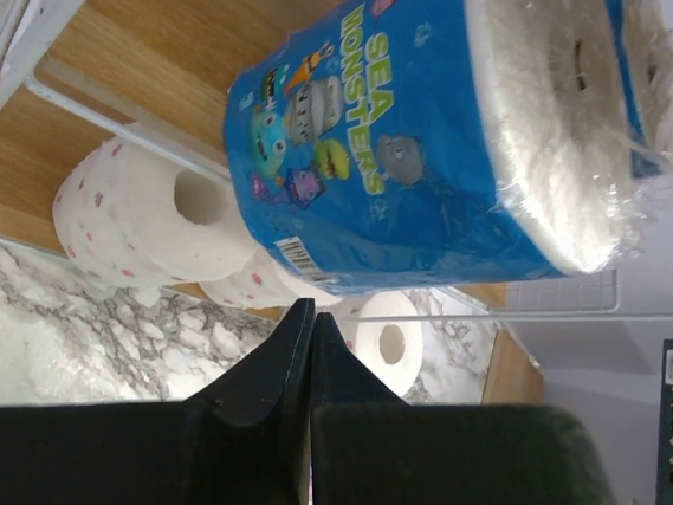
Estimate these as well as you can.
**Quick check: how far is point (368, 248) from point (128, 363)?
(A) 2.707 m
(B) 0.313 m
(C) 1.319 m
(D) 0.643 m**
B

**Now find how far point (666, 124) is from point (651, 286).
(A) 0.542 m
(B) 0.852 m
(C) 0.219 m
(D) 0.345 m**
A

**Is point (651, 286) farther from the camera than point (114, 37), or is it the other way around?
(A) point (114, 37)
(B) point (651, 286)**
B

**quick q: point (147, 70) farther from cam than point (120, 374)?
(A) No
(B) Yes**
A

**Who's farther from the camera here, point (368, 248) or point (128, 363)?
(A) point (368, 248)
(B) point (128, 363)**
B

